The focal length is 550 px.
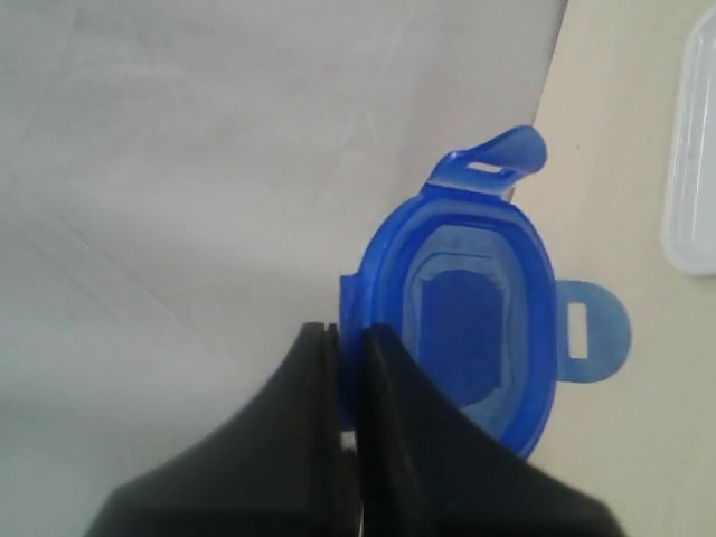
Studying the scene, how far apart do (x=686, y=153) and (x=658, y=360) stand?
141 mm

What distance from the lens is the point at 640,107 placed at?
0.439m

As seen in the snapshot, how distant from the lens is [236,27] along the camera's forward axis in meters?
0.486

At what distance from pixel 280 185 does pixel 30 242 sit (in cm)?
20.8

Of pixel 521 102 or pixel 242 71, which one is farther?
pixel 521 102

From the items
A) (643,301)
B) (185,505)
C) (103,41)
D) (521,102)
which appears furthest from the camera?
(521,102)

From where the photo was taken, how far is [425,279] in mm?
161

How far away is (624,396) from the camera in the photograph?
378mm

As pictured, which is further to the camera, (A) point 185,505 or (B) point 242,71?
(B) point 242,71

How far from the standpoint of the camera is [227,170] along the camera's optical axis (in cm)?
49.3

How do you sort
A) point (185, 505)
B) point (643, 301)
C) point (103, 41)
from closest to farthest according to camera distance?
point (185, 505) → point (643, 301) → point (103, 41)

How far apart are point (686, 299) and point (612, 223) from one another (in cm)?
9.6

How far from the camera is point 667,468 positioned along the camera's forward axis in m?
0.334

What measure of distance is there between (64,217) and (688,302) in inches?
18.29

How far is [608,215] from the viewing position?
1.444 feet

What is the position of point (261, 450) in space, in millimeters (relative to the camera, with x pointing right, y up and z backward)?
(-12, -25, -68)

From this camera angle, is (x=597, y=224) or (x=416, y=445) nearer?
(x=416, y=445)

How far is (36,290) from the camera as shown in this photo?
1.486 feet

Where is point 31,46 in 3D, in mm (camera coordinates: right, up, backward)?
(-256, 156, -440)

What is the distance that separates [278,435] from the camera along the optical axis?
0.072 metres

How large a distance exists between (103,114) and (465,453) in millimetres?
468

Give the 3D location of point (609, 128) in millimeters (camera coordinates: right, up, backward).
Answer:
(214, 97, -467)

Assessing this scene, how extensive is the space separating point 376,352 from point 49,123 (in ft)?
1.446
